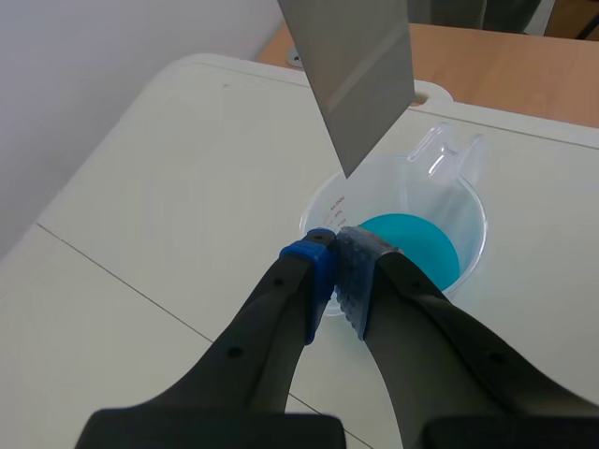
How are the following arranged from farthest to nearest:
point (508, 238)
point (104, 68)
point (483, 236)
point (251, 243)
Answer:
1. point (104, 68)
2. point (251, 243)
3. point (508, 238)
4. point (483, 236)

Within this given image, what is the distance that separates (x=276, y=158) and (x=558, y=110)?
16.21 inches

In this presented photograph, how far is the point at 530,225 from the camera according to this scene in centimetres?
25.7

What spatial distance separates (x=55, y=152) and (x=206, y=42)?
315mm

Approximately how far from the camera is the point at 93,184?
1.357 feet

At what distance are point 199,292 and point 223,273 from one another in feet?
0.082

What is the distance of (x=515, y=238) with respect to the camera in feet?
0.842

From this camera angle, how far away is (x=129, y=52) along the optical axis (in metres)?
0.546

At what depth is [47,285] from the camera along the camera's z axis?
0.364m

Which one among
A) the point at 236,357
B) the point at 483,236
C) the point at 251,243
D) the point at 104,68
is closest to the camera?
the point at 236,357

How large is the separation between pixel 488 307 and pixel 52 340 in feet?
1.197

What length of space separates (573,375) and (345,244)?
0.616 feet

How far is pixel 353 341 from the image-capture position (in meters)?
0.257

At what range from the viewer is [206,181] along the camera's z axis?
0.367 metres

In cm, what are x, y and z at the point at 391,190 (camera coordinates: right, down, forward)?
(5.8, -2.7, 24.1)

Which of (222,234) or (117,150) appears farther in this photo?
(117,150)

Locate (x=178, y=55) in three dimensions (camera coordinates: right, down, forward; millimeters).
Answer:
(-207, -294, 608)

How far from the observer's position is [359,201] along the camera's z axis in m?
0.245

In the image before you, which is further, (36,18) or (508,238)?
(36,18)

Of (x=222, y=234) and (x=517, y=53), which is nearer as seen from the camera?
(x=222, y=234)

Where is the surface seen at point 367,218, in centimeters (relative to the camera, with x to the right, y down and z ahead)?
(4.5, -0.9, 26.0)

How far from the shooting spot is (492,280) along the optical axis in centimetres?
24.8

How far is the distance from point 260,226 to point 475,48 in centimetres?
50.7
